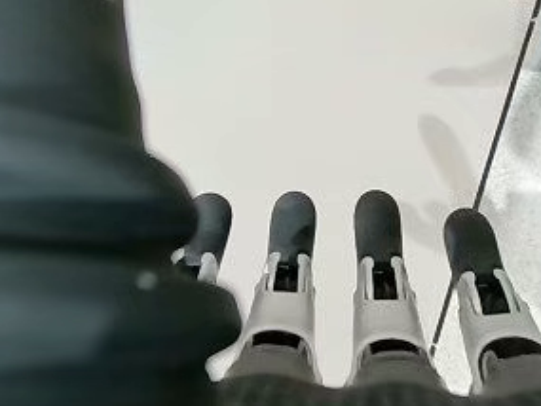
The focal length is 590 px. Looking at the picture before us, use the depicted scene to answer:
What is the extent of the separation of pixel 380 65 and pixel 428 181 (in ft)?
0.52

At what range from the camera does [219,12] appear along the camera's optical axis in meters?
0.24

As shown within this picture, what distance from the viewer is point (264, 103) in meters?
0.29

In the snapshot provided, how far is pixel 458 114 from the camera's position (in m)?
0.49

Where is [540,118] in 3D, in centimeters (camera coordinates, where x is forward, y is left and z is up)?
(59.9, -28.0, 8.7)

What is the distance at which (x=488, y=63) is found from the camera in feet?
1.64

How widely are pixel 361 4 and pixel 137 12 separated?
0.495ft

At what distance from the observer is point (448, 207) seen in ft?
1.81

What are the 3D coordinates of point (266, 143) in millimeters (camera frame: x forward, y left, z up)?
(302, 2, 30)

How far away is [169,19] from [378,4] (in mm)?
154

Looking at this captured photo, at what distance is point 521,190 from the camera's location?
621mm

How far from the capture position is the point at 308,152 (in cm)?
33.7

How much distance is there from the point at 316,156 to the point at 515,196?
0.36 metres

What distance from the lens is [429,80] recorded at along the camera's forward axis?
0.42 metres

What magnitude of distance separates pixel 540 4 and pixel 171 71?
1.586 ft

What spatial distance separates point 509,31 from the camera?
0.51 metres

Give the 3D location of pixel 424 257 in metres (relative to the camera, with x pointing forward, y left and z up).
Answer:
(0.547, -0.139, -0.047)

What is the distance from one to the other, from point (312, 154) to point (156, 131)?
4.65 inches
